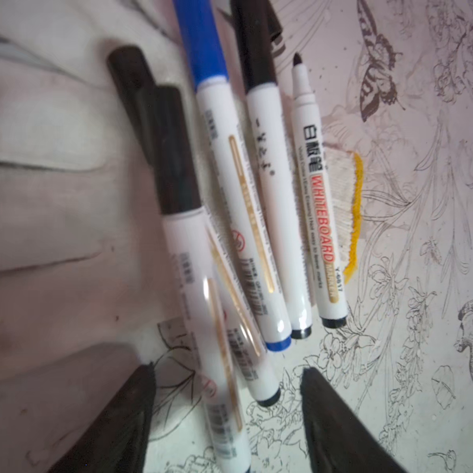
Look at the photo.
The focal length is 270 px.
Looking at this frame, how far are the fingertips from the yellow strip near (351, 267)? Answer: Approx. 0.099 metres.
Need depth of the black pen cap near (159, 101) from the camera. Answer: Approx. 0.082 metres.
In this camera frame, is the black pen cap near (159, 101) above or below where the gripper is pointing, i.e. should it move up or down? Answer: Up.
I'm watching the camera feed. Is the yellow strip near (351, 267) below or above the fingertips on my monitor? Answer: Above.
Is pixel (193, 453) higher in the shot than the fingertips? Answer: No.
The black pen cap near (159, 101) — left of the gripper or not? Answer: Yes.
